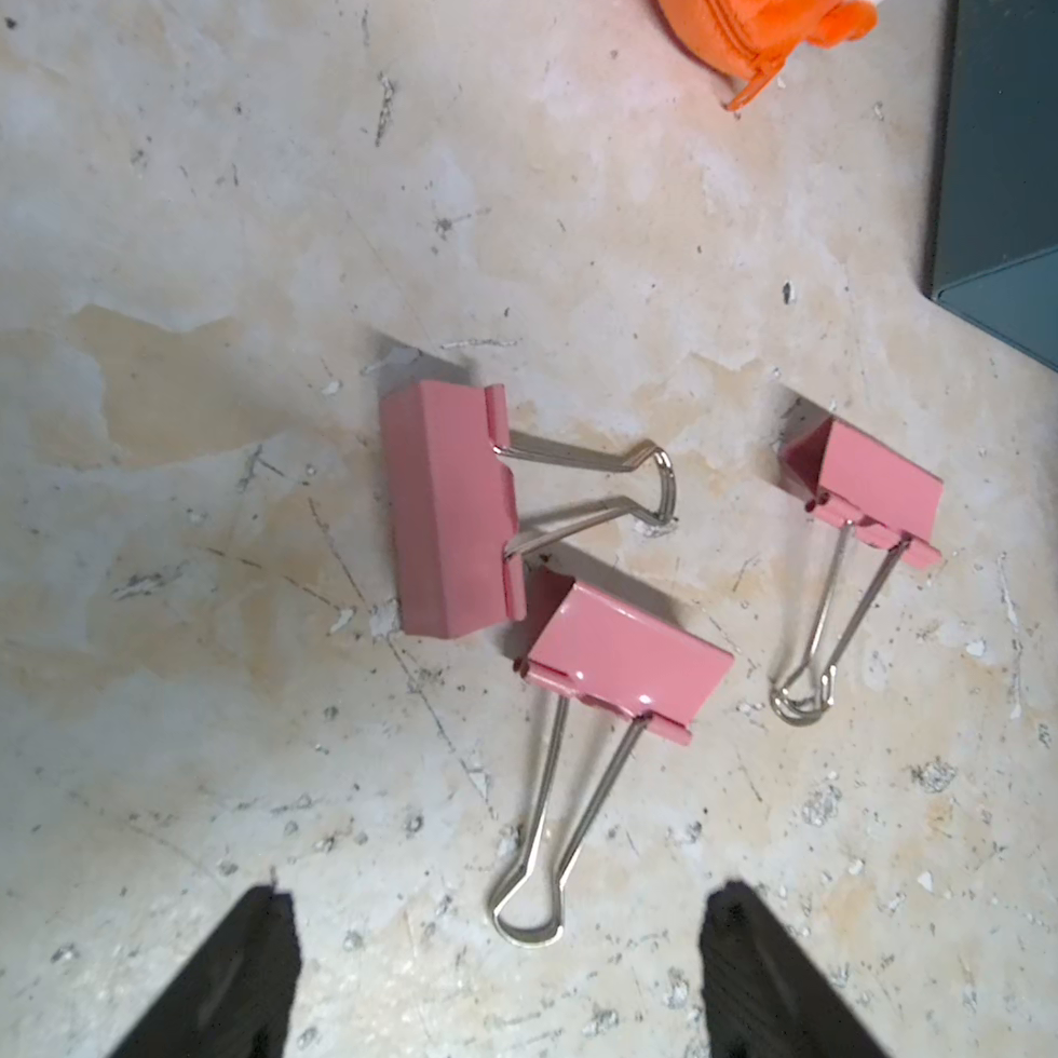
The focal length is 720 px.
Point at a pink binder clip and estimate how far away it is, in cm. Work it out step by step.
Pixel: (612, 659)
Endpoints: (490, 913), (638, 609)
Span in pixels = sqrt((638 - 490)^2 + (913 - 609)^2) = 338 px
Actual span: about 7.5 cm
Depth = focal length * actual span / span in pixels = 720 * 7.5 / 338 = 16.0 cm
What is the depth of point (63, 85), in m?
0.14
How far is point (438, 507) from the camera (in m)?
0.15
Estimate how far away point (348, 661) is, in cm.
15.8
